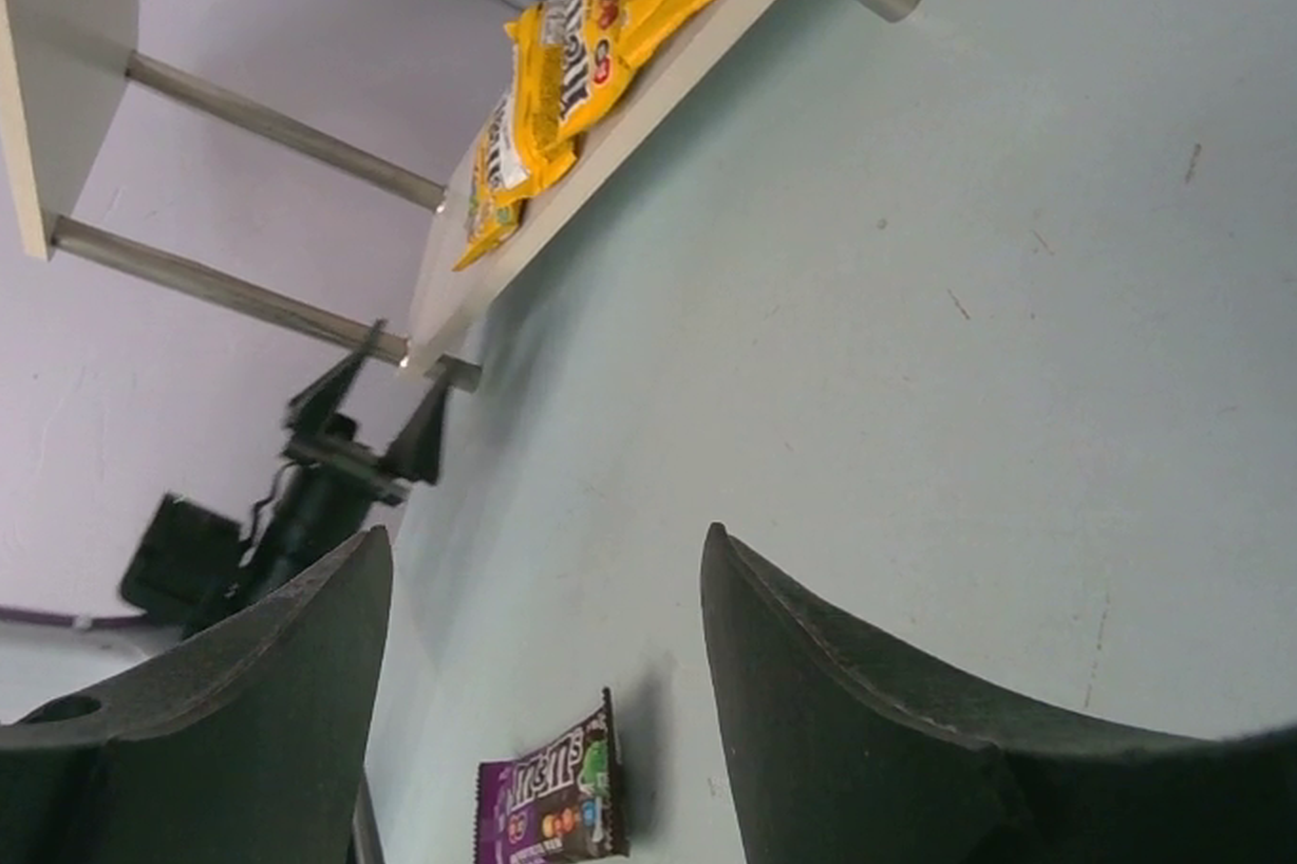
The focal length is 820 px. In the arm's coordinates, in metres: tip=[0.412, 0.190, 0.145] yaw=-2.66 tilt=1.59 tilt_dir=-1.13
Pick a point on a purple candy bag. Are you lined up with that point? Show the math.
Purple candy bag: pixel (547, 825)
Going straight down, the gripper lands at: (1025, 698)
Offset right in the image ≈ -0.213 m
Offset up in the image ≈ 0.026 m (as if seen from straight overhead; perspective puts the point's pixel below the landing spot)
Image right, in the arm's axes = (cos(yaw), sin(yaw)) = (cos(-2.66), sin(-2.66)) = (-0.886, -0.463)
Image up, in the arm's axes = (-sin(yaw), cos(yaw)) = (0.463, -0.886)
Move = offset right × image right + offset up × image up = -0.213 × (-0.886, -0.463) + 0.026 × (0.463, -0.886) = (0.201, 0.076) m
New position = tip + move = (0.412, 0.190) + (0.201, 0.076) = (0.613, 0.266) m
Length of the move = √(0.201² + 0.076²) = 0.215 m
Lined up (within 0.02 m)? 0.215 ≥ 0.02, so no
